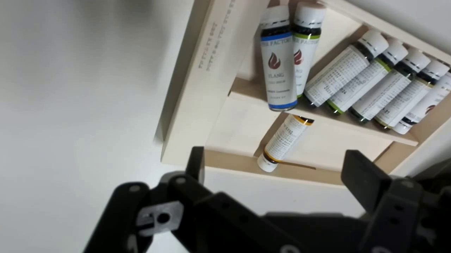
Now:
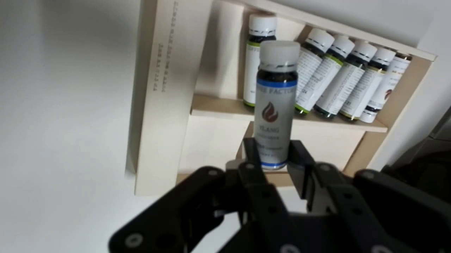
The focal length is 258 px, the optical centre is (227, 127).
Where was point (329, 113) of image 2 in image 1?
[363, 117]
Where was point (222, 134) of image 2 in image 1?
[252, 119]
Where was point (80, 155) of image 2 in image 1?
[117, 115]
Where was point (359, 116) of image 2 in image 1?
[393, 126]
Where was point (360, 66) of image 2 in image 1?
[407, 76]
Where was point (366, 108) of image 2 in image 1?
[403, 119]
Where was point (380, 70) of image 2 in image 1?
[428, 83]
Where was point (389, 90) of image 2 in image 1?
[432, 106]
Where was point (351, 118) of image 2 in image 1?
[385, 126]
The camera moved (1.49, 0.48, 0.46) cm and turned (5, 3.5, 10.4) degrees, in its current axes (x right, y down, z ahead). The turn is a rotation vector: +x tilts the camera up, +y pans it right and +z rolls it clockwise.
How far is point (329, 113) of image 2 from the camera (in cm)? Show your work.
Match in image 1: (363, 117)
Lens distortion: small
Without the rotation = (363, 117) rotated by (-5, -3.5, -10.4) degrees = (341, 117)
Parallax in x = 341 - 329 = 12 px
Pixels from centre = 341 - 227 = 114 px
Depth = (focal length * move right - pixels from centre * move ahead) / parallax = (258 * 1.49 - 114 * 0.46) / 12 = (384.42 - 52.44) / 12 = 331.98 / 12 = 27.7 cm
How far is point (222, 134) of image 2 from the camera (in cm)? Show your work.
Match in image 1: (252, 119)
Lens distortion: small
Without the rotation = (252, 119) rotated by (-5, -3.5, -10.4) degrees = (236, 138)
Parallax in x = 236 - 222 = 14 px
Pixels from centre = 236 - 227 = 9 px
Depth = (focal length * move right - pixels from centre * move ahead) / parallax = (258 * 1.49 - 9 * 0.46) / 14 = (384.42 - 4.14) / 14 = 380.28 / 14 = 27.2 cm
